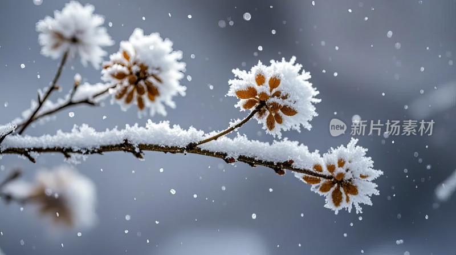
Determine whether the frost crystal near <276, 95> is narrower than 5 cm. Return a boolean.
true
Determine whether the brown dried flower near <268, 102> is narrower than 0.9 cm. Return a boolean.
false
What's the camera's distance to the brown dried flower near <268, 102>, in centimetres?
14.5 cm
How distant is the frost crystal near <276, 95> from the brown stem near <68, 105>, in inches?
2.8 in
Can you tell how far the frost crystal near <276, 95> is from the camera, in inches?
5.7 in
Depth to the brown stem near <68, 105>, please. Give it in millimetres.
135 mm
